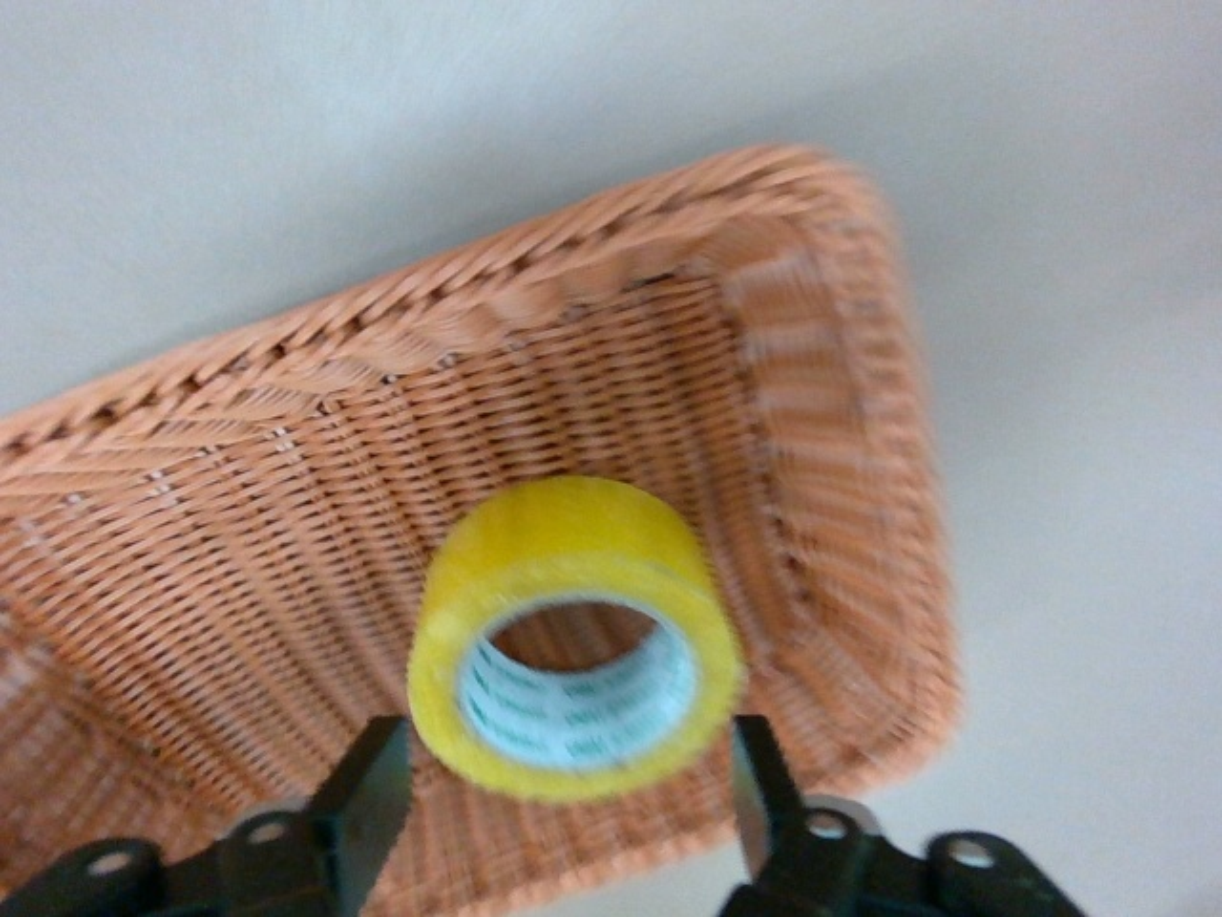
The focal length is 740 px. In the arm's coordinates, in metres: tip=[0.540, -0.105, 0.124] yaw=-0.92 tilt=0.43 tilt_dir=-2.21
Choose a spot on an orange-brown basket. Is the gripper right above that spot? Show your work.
Orange-brown basket: pixel (230, 554)
Where the gripper would land: (553, 568)
Error right in the picture ≈ -0.113 m
Error up in the picture ≈ -0.018 m
Picture right, in the arm's axes = (cos(yaw), sin(yaw)) = (cos(-0.92), sin(-0.92)) = (0.606, -0.796)
Picture up, in the arm's axes = (-sin(yaw), cos(yaw)) = (0.796, 0.606)
Move = error right × picture right + error up × picture up = -0.113 × (0.606, -0.796) + (-0.018) × (0.796, 0.606) = (-0.083, 0.079) m
Target = tip + move = (0.540, -0.105) + (-0.083, 0.079) = (0.457, -0.026) m
Distance to move = √((-0.083)² + 0.079²) = 0.115 m
Lined up (within 0.02 m)? 0.115 ≥ 0.02, so no
